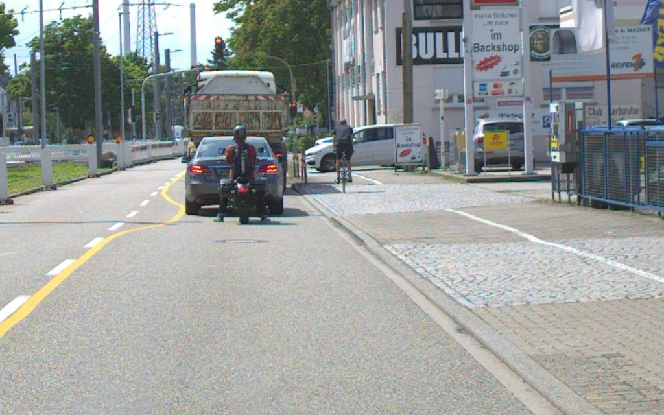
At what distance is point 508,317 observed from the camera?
17.6m

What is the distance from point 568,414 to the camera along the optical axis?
12353 mm

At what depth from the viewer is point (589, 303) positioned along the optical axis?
1853 centimetres

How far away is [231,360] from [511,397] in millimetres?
2520

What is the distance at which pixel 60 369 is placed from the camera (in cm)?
1409

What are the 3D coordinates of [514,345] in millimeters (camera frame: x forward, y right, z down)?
(15524, 1267, 951)

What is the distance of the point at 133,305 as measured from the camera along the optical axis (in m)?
19.0

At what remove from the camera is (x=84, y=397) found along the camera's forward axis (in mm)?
12635

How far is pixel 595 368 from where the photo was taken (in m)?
14.1

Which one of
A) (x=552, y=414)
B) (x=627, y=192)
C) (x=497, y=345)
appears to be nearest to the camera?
(x=552, y=414)

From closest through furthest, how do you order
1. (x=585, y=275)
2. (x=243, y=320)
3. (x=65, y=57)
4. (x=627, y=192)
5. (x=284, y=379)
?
(x=284, y=379), (x=243, y=320), (x=585, y=275), (x=627, y=192), (x=65, y=57)

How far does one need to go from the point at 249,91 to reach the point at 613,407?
4804cm

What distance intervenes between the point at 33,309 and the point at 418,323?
3207 millimetres

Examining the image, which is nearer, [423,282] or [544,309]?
[544,309]

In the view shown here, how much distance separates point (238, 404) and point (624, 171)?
2359cm

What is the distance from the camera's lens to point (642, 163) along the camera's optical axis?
33.9 meters

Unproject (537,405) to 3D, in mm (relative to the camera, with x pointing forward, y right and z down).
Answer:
(12670, 1165, 1115)

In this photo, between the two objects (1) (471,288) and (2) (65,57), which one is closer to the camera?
(1) (471,288)

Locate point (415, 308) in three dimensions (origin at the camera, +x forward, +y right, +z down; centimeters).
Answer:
(1890, 71, 85)

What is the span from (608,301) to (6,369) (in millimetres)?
6169

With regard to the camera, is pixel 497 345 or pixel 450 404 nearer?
pixel 450 404

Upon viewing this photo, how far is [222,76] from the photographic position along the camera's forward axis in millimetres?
60888

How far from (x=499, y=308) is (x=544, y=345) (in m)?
2.90
